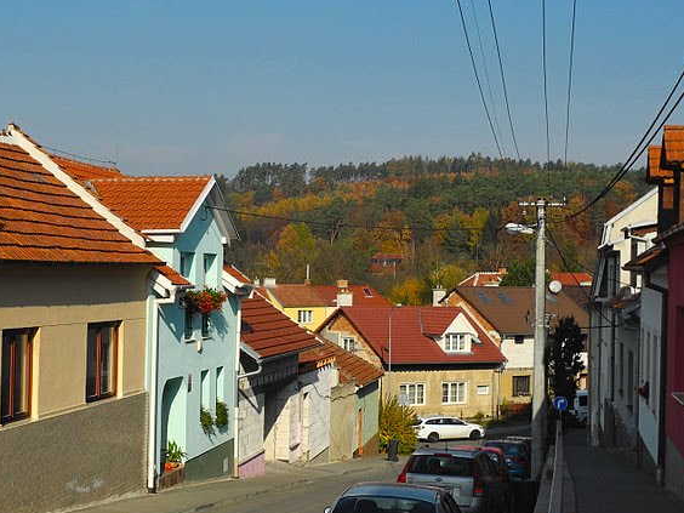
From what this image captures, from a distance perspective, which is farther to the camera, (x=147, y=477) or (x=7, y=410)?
(x=147, y=477)

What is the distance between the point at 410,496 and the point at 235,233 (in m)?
14.8

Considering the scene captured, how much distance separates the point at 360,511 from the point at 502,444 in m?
22.1

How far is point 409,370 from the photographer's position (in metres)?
61.5

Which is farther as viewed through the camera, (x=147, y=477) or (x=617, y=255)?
(x=617, y=255)

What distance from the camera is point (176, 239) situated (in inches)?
833

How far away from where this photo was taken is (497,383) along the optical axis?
215 ft

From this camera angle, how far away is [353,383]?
38.2 meters

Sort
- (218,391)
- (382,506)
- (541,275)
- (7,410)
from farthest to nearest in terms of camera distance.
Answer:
(541,275)
(218,391)
(7,410)
(382,506)

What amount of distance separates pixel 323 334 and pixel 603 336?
85.7ft

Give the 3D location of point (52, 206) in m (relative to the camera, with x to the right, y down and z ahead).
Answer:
(-4.93, -0.85, 18.21)

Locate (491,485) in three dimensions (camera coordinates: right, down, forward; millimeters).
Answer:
(2626, 4024, 19016)

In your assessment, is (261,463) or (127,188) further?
(261,463)

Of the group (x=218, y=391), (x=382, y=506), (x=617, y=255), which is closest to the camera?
(x=382, y=506)

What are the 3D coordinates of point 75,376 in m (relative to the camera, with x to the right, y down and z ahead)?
(-4.25, 1.92, 17.07)

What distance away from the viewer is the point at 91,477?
57.9 feet

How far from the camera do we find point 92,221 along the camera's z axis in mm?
19182

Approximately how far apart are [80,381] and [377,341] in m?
45.1

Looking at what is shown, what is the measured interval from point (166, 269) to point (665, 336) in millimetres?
8869

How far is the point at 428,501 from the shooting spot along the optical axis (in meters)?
11.1

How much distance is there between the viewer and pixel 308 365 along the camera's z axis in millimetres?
31209

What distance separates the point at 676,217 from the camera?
755 inches

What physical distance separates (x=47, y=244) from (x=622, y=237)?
2324cm
